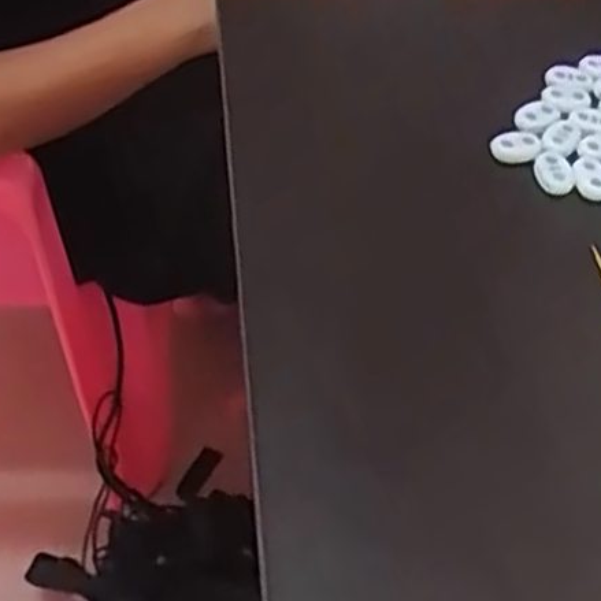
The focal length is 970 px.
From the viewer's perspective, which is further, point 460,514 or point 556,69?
point 556,69

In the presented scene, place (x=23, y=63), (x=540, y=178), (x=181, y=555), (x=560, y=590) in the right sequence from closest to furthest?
(x=560, y=590)
(x=540, y=178)
(x=23, y=63)
(x=181, y=555)

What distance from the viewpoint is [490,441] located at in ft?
1.092

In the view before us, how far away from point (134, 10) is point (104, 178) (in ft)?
0.458

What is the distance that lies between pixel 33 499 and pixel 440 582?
3.120ft

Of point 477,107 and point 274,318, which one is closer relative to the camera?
point 274,318

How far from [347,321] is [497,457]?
3.13 inches

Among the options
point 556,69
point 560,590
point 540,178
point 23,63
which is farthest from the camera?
point 23,63

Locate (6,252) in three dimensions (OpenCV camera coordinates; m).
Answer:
(-0.246, -0.041, 0.837)

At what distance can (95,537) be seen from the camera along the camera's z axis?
1054 millimetres

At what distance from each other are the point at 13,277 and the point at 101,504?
28.4 cm

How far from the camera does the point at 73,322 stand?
0.935 metres

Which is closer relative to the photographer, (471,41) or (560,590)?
(560,590)

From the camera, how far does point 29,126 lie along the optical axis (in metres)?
0.723

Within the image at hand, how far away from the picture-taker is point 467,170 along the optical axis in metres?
0.409

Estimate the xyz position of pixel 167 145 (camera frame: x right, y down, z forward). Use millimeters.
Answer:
(-105, -123, 779)

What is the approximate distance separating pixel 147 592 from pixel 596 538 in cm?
76.1

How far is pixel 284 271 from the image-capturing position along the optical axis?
1.245ft

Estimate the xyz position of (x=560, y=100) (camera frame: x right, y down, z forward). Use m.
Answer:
(0.119, -0.092, 0.436)

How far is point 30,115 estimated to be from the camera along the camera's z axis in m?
0.717

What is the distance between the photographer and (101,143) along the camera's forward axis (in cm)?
75.8

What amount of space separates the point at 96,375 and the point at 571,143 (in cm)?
68.4

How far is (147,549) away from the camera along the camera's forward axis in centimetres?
101.7
